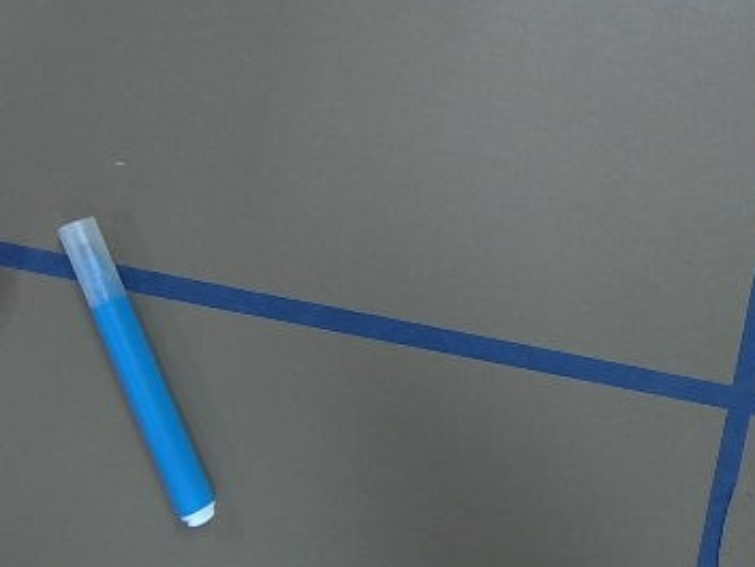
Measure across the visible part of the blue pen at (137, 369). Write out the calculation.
Real size ≈ 13.3 cm
Edge pixels: (73, 224), (205, 523)
Size in pixels = √((205 − 73)² + (523 − 224)²) = 327 px
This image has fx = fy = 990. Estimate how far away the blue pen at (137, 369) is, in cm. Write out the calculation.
Depth = focal length × real size ÷ size in pixels = 990 × 13.3 ÷ 327 = 40.3 cm
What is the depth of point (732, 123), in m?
0.421
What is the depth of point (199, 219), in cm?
41.5
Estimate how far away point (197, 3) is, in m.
0.417
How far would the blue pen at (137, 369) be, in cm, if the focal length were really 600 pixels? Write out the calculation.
Depth = focal length × real size ÷ size in pixels = 600 × 13.3 ÷ 327 = 24.4 cm
